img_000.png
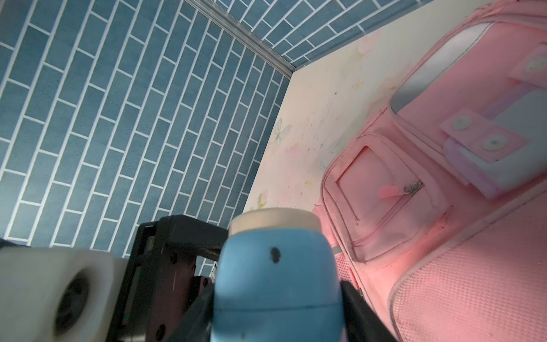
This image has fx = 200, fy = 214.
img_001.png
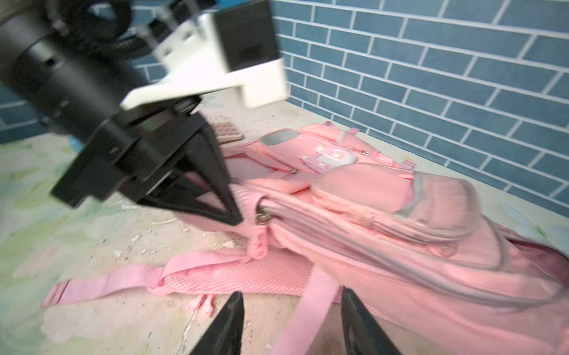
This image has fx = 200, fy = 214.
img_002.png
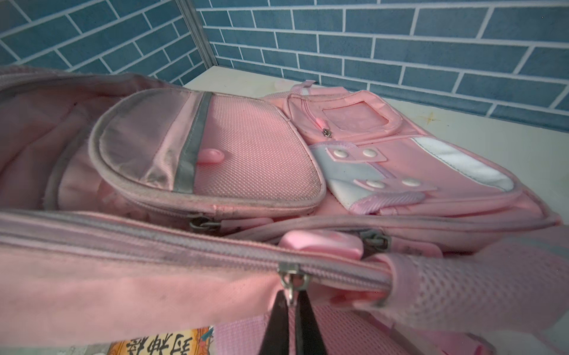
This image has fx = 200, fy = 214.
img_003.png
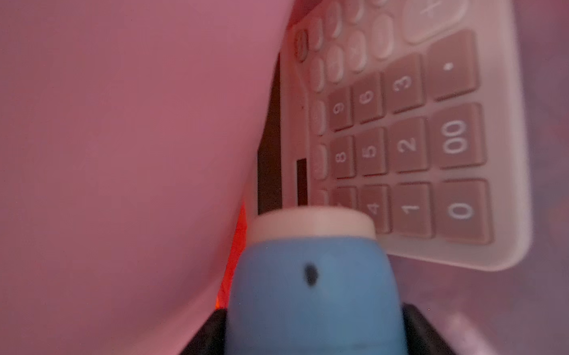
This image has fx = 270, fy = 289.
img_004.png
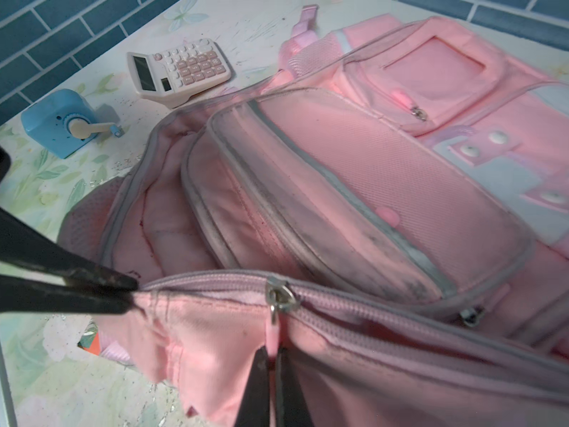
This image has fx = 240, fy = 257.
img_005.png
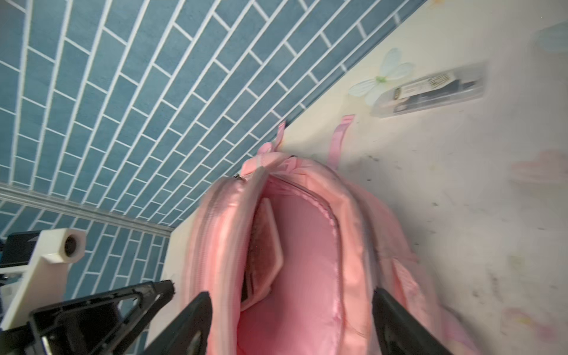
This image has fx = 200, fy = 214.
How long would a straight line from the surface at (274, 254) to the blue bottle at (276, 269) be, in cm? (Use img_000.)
0.5 cm
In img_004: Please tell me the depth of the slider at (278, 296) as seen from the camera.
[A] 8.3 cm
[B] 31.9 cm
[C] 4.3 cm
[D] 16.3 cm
A
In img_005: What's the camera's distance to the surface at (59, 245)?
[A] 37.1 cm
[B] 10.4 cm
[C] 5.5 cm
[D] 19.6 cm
D
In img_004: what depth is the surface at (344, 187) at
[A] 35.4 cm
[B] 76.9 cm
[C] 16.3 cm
C
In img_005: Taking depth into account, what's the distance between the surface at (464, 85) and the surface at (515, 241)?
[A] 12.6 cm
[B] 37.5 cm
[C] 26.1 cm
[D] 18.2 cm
D
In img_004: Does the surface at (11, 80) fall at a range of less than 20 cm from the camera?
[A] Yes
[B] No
B
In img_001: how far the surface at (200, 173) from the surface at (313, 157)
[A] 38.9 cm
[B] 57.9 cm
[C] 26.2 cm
C
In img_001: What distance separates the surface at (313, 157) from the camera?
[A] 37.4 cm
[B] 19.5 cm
A
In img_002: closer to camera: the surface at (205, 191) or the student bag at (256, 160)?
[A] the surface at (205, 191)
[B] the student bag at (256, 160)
A
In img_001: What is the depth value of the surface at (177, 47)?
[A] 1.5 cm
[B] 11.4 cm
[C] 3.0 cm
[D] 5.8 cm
B
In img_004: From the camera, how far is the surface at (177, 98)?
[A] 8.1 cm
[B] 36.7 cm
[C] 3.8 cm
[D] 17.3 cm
B
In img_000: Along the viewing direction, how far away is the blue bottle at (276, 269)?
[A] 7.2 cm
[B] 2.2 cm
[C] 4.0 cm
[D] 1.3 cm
A
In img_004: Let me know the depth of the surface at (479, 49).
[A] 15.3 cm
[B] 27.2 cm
B
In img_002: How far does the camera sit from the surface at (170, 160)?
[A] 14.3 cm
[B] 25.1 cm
A
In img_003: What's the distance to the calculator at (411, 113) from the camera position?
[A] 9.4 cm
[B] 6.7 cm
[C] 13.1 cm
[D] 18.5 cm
A
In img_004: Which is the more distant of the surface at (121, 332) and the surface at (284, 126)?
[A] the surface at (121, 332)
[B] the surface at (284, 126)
B
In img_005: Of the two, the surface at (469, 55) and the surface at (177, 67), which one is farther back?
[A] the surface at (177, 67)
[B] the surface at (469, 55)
A
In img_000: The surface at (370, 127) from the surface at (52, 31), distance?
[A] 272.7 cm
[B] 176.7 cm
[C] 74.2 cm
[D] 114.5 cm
C
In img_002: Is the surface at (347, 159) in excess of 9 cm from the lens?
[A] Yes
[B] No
A
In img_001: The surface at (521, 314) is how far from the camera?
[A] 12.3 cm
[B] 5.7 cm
A
